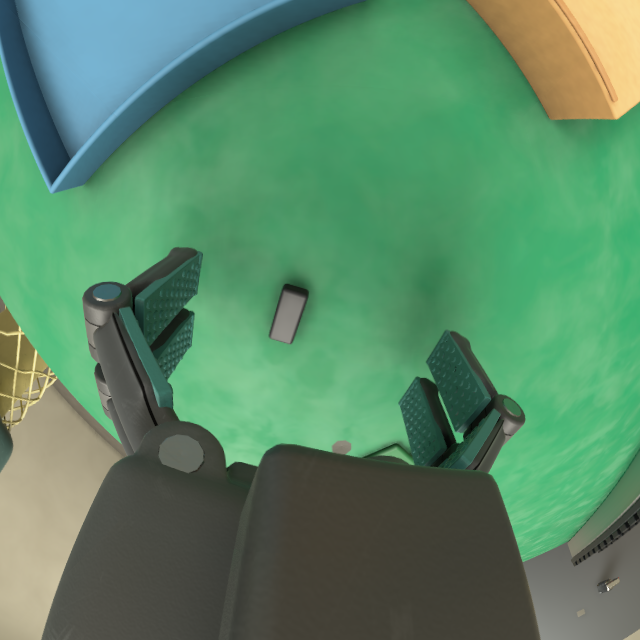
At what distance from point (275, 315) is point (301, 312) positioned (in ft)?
0.045

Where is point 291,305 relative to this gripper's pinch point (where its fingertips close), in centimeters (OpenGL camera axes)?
(-1.1, 1.6, -1.4)

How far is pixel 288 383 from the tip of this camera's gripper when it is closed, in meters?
0.064

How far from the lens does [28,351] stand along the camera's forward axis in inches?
21.05

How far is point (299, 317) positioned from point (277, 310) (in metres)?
0.012

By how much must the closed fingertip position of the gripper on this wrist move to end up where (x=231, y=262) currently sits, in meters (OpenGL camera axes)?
(-0.043, 0.038, -0.013)

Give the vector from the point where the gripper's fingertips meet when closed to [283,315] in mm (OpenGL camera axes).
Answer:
(-16, 11, -17)

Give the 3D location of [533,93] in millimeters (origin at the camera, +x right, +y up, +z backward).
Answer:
(108, 115, -92)

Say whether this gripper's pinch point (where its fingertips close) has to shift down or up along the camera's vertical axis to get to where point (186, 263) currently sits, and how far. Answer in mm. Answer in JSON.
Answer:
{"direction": "up", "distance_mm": 29}

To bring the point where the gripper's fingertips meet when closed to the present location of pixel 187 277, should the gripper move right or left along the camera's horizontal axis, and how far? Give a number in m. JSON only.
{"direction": "left", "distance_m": 0.048}

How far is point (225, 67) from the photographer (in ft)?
0.321

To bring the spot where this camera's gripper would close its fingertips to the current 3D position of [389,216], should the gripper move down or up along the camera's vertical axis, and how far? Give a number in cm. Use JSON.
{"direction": "up", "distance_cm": 5.7}

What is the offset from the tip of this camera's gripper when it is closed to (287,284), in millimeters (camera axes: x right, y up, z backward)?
(-14, 26, -15)

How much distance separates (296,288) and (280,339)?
3.0cm

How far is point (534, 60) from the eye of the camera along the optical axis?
0.073 meters

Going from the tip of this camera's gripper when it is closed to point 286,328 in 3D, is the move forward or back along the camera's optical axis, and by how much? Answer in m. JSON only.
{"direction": "forward", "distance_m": 0.021}

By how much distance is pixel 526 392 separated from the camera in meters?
0.190

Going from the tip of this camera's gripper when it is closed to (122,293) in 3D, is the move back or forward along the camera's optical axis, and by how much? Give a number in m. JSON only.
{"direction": "back", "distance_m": 0.062}

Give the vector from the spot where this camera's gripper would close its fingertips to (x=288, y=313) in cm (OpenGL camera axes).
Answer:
(-1.3, 1.2, -1.6)

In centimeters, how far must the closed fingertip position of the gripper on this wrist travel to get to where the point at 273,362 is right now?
5.4
